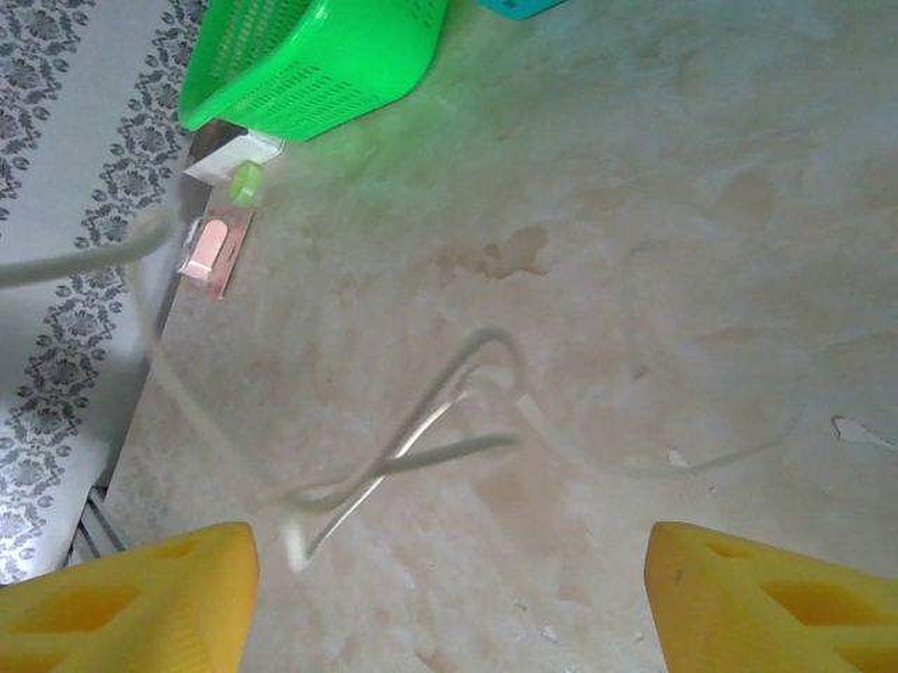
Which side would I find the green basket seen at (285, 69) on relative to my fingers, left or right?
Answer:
left
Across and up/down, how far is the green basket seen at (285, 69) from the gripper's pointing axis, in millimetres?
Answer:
left by 105 millimetres, up by 77 millimetres
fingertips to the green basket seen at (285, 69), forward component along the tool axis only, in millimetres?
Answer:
328 millimetres
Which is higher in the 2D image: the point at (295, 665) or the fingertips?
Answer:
the fingertips
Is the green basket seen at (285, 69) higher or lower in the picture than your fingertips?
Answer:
higher
